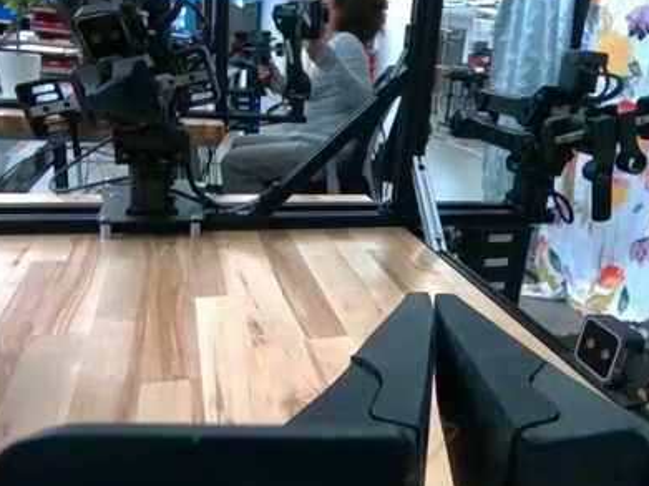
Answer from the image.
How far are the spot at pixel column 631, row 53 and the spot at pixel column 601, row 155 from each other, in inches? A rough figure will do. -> Roughly 61 inches in a straight line.
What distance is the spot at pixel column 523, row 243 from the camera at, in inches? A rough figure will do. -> About 35 inches.
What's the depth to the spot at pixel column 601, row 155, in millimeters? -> Roughly 719 millimeters.
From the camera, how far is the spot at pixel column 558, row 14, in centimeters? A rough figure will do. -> Depth: 258 centimeters.
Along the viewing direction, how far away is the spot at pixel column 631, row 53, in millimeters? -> Approximately 1906 millimeters.
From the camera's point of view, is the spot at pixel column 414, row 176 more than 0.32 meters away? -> yes
